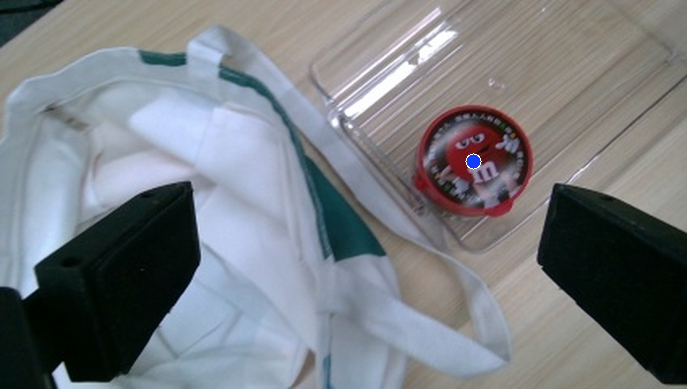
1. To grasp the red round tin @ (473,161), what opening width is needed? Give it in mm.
62
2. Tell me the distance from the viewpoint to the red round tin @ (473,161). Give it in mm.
199
